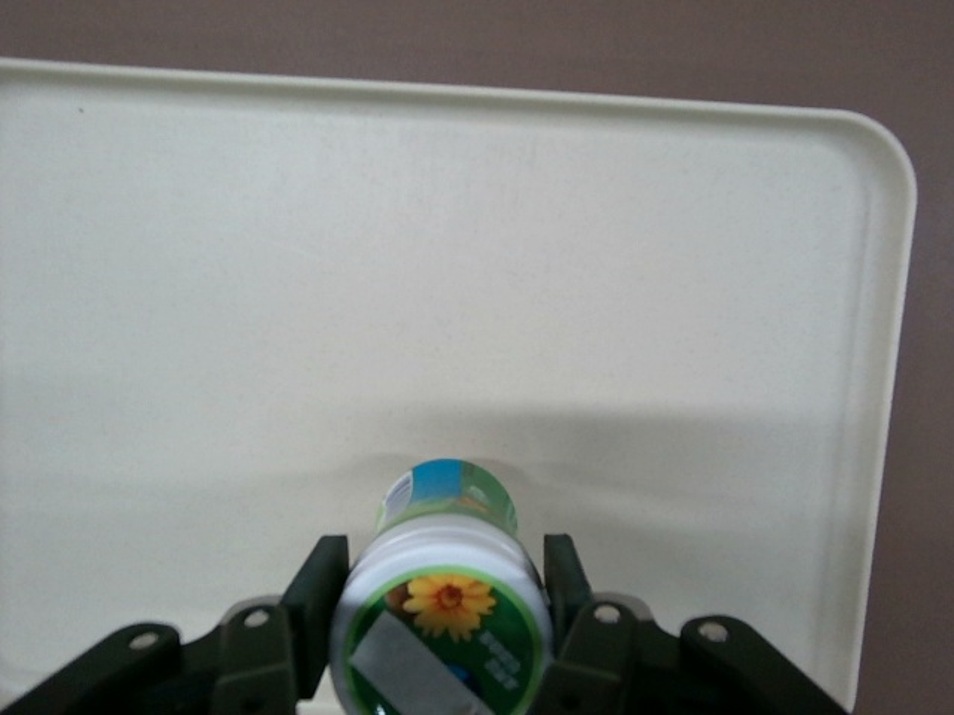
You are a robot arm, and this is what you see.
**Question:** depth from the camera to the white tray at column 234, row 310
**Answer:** Approx. 24.0 centimetres.

